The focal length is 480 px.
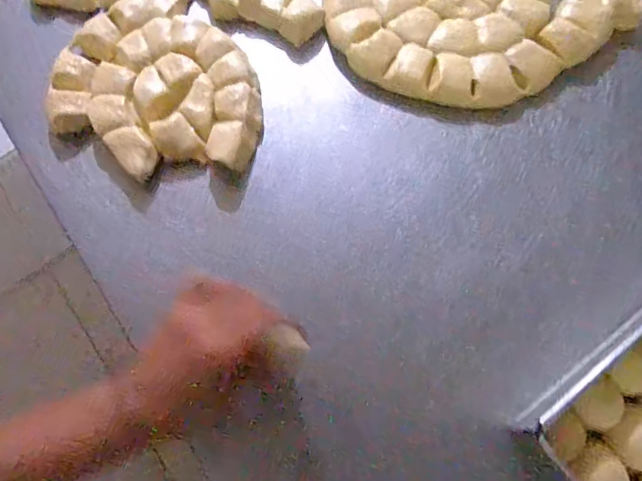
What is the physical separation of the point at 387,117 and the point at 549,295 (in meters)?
0.22

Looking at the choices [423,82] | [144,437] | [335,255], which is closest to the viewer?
[144,437]

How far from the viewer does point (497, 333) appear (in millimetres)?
399

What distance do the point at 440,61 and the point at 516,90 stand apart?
0.08 m

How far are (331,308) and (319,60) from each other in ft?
0.86

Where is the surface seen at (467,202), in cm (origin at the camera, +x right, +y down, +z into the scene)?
(13.5, -3.5, 44.5)

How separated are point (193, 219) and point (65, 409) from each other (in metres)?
0.19

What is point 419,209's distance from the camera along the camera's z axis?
1.451 feet

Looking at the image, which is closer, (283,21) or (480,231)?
(480,231)

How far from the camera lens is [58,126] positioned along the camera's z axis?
454mm

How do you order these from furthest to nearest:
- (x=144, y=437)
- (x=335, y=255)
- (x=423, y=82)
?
(x=423, y=82), (x=335, y=255), (x=144, y=437)

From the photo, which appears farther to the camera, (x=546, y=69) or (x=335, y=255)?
(x=546, y=69)

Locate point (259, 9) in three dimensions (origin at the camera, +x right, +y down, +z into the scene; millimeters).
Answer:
(-66, -247, 502)

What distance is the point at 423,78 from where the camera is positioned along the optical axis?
473 millimetres

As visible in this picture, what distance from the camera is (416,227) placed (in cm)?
43.6

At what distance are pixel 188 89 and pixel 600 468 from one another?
1.540 ft

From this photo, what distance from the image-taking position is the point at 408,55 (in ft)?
1.57

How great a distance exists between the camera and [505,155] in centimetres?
46.1

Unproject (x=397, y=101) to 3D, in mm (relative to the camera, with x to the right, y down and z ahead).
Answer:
(77, -139, 478)

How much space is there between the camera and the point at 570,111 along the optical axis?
47.9 cm

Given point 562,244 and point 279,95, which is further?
point 279,95

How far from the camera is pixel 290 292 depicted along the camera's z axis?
405 mm

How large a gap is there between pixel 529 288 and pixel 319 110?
25.7cm
